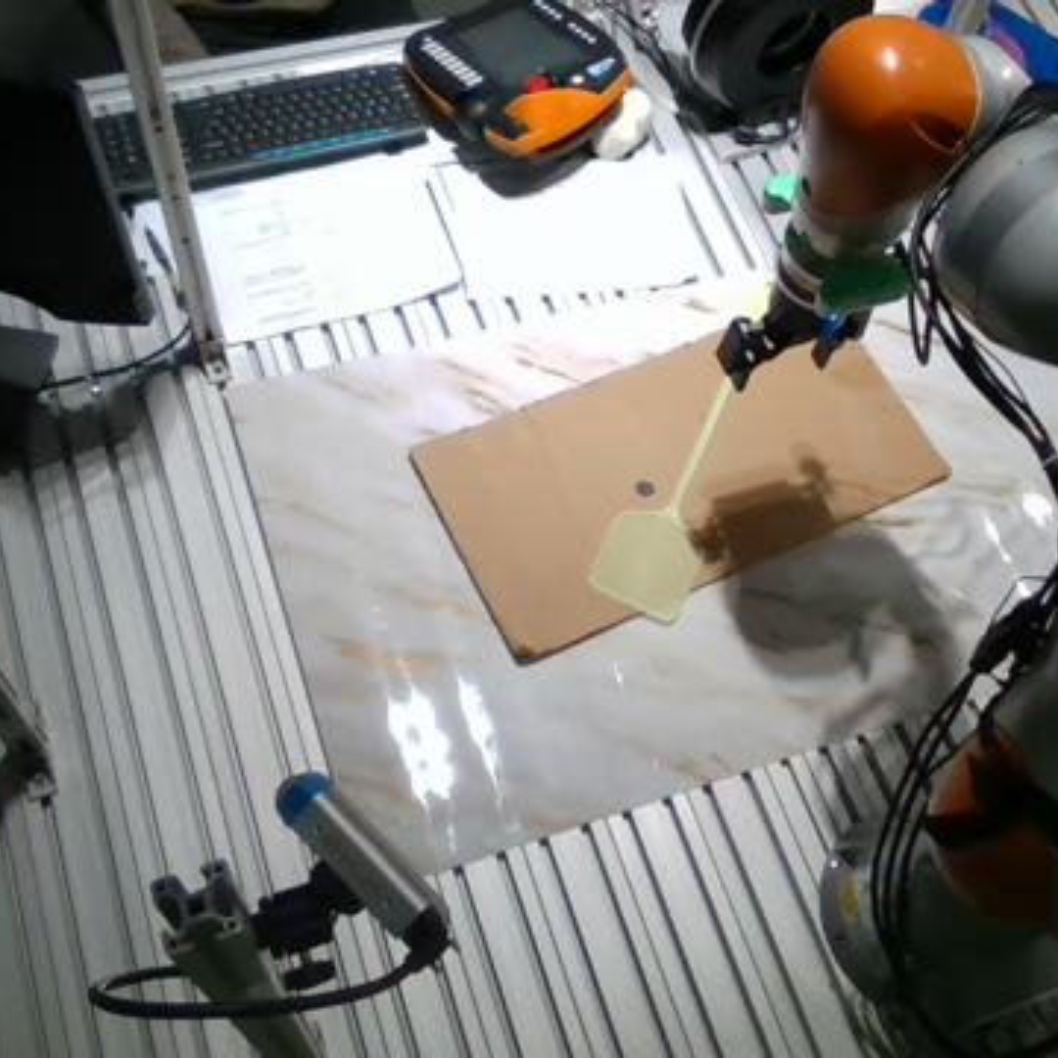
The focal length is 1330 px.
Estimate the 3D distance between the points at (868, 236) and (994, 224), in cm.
22.5
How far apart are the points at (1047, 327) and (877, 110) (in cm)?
21.8
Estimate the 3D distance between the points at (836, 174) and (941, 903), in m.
0.559
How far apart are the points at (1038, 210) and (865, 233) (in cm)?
24.5
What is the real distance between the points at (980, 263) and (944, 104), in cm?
16.1
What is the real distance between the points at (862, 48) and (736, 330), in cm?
33.5
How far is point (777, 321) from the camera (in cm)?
123.7
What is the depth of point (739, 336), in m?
1.244
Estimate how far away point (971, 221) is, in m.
0.876
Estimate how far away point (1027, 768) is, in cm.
92.5
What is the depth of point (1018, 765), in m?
0.931
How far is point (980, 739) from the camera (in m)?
0.966
